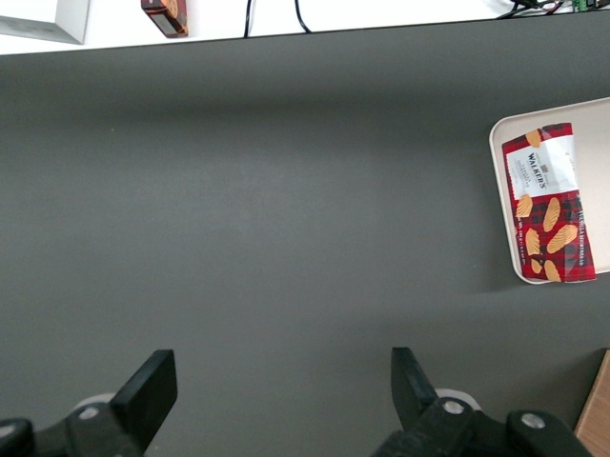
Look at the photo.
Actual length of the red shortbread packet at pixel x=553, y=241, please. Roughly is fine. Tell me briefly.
around 20 centimetres
